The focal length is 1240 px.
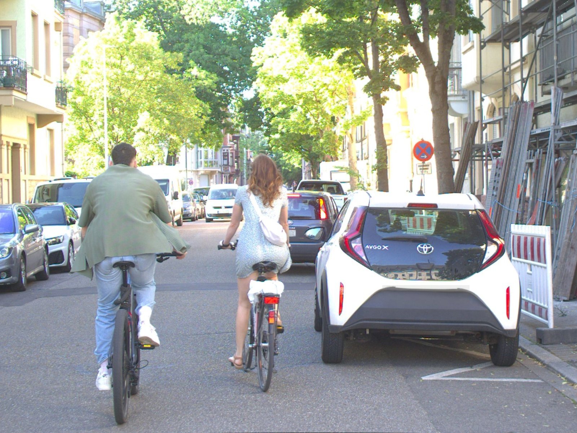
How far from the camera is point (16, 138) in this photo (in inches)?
1550

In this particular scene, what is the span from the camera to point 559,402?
366 inches

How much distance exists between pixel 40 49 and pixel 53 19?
2.58 m

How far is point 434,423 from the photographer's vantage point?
8.40m

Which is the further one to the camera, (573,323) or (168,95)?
(168,95)

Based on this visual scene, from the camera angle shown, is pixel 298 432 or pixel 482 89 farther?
pixel 482 89

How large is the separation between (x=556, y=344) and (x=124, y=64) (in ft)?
193

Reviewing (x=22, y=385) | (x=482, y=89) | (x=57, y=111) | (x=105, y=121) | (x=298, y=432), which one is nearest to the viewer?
(x=298, y=432)

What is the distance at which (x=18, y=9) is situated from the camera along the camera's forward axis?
38428mm

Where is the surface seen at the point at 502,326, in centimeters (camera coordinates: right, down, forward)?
(179, 91, 1034)

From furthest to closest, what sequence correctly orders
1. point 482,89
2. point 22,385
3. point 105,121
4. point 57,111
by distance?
1. point 105,121
2. point 57,111
3. point 482,89
4. point 22,385

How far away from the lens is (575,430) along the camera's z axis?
818 centimetres

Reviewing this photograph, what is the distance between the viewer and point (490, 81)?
32.8 meters

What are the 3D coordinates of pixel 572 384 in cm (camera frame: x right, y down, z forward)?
(233, 137, 1011)

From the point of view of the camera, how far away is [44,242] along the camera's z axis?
2140 centimetres

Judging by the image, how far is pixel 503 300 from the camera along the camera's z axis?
408 inches

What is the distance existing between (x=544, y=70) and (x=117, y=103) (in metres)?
42.6

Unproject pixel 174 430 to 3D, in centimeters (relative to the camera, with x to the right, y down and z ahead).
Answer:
(-75, 140, 817)

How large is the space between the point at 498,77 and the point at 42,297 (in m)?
17.2

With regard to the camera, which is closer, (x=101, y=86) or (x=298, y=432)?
(x=298, y=432)

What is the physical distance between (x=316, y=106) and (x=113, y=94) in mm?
11829

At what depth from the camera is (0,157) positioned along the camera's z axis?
38416 millimetres

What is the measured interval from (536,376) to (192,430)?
370 cm
